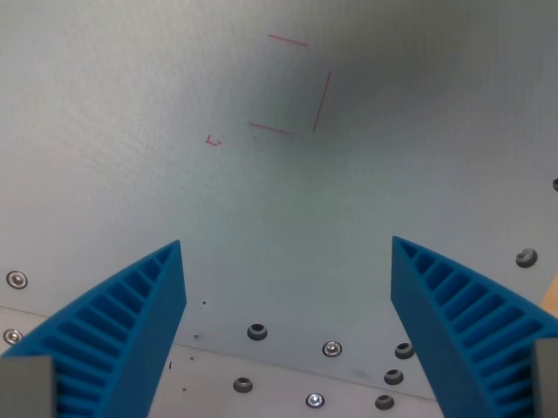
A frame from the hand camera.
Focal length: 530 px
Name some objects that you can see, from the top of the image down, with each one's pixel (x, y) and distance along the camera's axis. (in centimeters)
1. black rubber grommet: [527, 258]; 44.5 cm
2. silver metal screw: [17, 279]; 45.3 cm
3. black rubber grommet: [256, 332]; 47.2 cm
4. silver metal screw: [11, 336]; 47.3 cm
5. silver metal screw: [330, 348]; 48.0 cm
6. black rubber grommet: [404, 351]; 48.1 cm
7. black rubber grommet: [393, 376]; 49.1 cm
8. black rubber grommet: [243, 385]; 49.5 cm
9. silver metal screw: [314, 401]; 50.2 cm
10. black rubber grommet: [384, 402]; 50.3 cm

